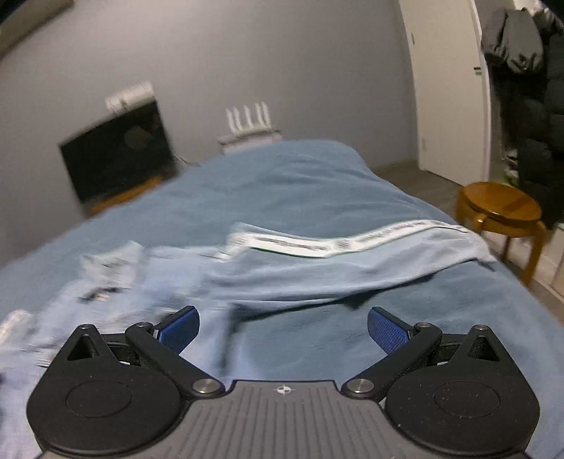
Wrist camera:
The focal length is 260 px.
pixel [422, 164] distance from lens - 226 cm.
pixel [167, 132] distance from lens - 150 cm.
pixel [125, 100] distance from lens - 131 cm.
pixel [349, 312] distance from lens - 34 cm.
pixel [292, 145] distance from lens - 85 cm.
